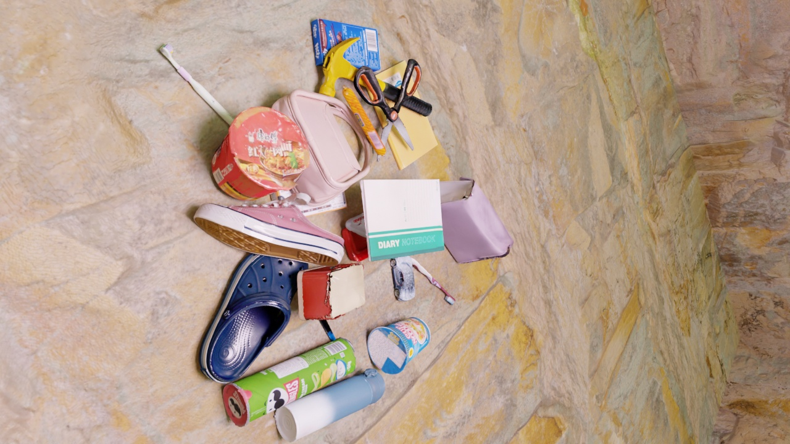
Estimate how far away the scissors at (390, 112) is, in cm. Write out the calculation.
Opposite edges: (411, 59), (411, 149)
True span parallel to the image plane ~ 18.5 cm
Apparent span = 149 - 59 = 90 px
Focal length ~ 570 px
Distance = focal length * true span / apparent span = 570 * 18.5 / 90 = 117.2 cm
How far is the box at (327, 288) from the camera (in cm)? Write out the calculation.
Opposite edges: (297, 291), (365, 291)
True span parallel to the image plane ~ 12.0 cm
Apparent span = 365 - 297 = 68 px
Distance = focal length * true span / apparent span = 570 * 12.0 / 68 = 100.6 cm
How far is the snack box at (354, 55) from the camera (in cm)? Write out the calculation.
Opposite edges: (312, 41), (378, 48)
True span parallel to the image plane ~ 13.3 cm
Apparent span = sqrt((378 - 312)**2 + (48 - 41)**2) = 66 px
Distance = focal length * true span / apparent span = 570 * 13.3 / 66 = 114.9 cm
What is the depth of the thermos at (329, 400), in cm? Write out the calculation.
Opposite edges: (276, 428), (383, 379)
True span parallel to the image plane ~ 21.4 cm
Apparent span = sqrt((383 - 276)**2 + (428 - 379)**2) = 118 px
Distance = focal length * true span / apparent span = 570 * 21.4 / 118 = 103.4 cm
